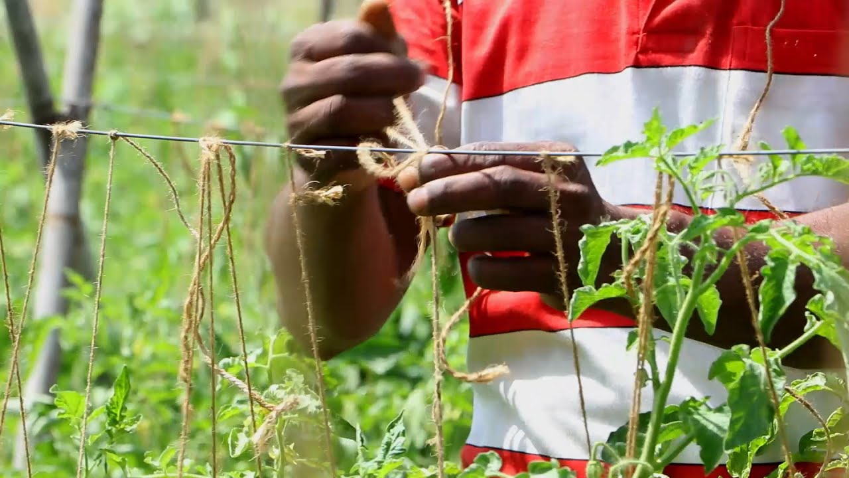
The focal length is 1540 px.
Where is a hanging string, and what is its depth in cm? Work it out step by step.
Position in the image: (236, 287)
Edge pixels: (226, 145), (259, 474)
Apparent span = √((259 − 226)² + (474 − 145)²) = 331 px
Actual span ≈ 20.9 cm
Distance from the camera = focal length × actual span / apparent span = 1540 × 20.9 / 331 = 97.2 cm
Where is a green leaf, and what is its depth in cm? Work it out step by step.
Position in the image: (776, 289)
Edge pixels: (767, 340), (784, 250)
Apparent span = √((784 − 767)² + (340 − 250)²) = 92 px
Actual span ≈ 5.1 cm
Distance from the camera = focal length × actual span / apparent span = 1540 × 5.1 / 92 = 85.4 cm
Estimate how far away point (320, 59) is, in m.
1.169
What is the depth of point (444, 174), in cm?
101.1
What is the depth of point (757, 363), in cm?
87.7
